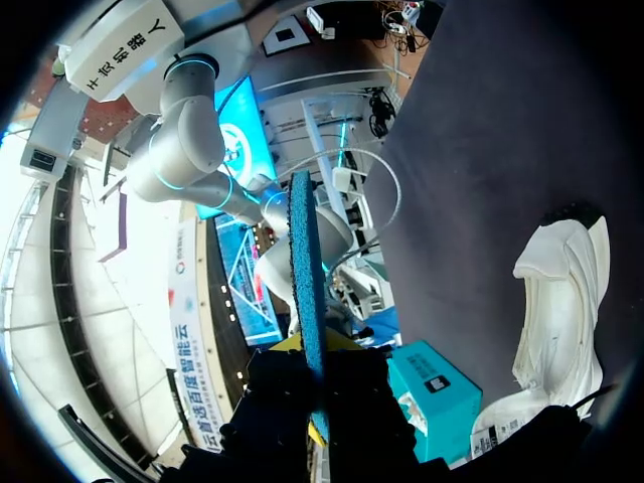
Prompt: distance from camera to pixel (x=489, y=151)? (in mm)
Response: ~195 millimetres

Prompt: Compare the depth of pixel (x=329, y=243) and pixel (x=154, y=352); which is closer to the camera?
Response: pixel (x=329, y=243)

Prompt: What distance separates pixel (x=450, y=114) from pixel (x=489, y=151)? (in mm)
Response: ~95 millimetres

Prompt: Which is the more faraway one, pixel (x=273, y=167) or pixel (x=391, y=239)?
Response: pixel (x=273, y=167)

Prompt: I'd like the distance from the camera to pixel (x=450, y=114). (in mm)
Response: ~240 millimetres

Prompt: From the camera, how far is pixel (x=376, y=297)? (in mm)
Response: ~2539 millimetres

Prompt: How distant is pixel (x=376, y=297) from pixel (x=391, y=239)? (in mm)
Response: ~1953 millimetres

